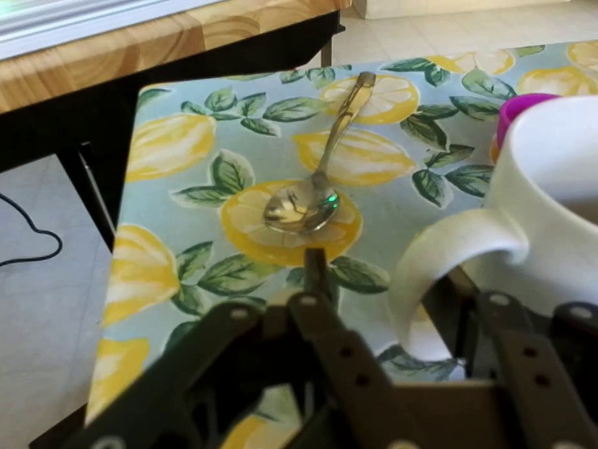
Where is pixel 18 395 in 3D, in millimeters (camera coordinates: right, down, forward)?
(-581, 355, 954)

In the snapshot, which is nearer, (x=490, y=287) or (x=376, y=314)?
(x=490, y=287)

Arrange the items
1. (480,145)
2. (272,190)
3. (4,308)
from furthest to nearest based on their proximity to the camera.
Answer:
(4,308) → (480,145) → (272,190)

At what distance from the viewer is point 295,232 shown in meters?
0.233

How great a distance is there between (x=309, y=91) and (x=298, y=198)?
0.154m

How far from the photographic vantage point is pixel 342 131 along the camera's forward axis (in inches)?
12.67

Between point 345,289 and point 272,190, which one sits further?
point 272,190

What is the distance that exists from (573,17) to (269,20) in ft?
8.149

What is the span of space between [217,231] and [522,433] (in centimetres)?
20.3

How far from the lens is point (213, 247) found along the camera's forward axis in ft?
0.821

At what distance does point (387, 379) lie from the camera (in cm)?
9.0

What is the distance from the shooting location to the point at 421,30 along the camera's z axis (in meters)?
2.320

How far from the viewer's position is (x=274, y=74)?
0.393 metres

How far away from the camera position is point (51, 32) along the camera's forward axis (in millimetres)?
421

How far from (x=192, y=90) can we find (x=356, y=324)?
0.819ft

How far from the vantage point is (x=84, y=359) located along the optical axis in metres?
1.007

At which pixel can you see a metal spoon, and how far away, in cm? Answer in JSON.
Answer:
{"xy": [300, 208], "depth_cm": 24.3}

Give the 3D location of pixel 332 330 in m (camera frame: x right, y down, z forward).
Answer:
(0.007, 0.024, 0.105)
